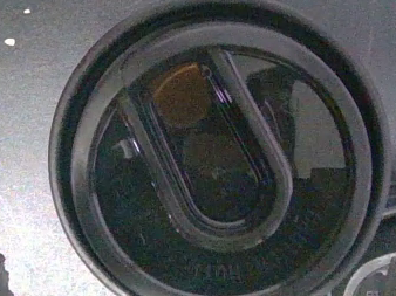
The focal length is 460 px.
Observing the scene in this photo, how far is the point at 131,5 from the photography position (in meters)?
0.219

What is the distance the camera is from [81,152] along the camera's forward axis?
11.3 centimetres

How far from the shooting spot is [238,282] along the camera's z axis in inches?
4.71

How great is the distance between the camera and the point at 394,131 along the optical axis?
0.747 ft

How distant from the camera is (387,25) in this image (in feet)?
0.722

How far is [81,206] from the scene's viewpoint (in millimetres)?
115

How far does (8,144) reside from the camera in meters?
0.230

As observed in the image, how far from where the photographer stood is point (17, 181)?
0.763ft

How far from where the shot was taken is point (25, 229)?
23.6 cm

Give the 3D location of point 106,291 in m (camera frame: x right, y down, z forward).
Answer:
(-0.048, 0.075, 0.240)

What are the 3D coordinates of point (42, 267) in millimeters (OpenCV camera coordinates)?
(-81, 62, 239)

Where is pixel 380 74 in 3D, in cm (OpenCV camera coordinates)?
(8.9, -3.6, 22.3)
